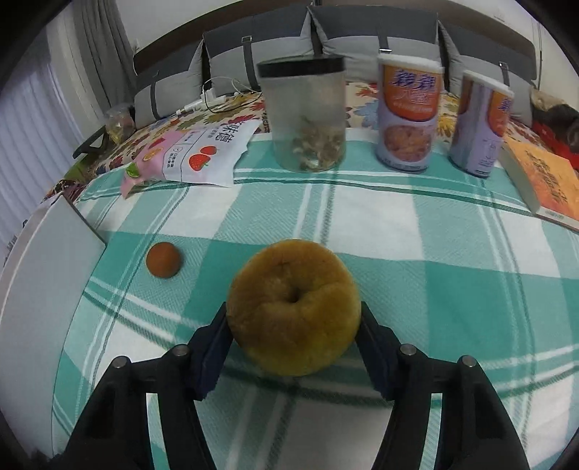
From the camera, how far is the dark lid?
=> approximately 0.137 meters
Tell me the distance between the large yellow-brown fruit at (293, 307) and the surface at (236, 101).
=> approximately 0.946 meters
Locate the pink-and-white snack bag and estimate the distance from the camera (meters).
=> (192, 156), 0.230 meters
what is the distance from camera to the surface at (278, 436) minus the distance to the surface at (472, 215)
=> approximately -0.063 meters
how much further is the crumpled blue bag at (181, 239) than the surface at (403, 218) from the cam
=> no crumpled blue bag in this image
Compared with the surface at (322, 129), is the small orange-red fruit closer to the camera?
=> yes
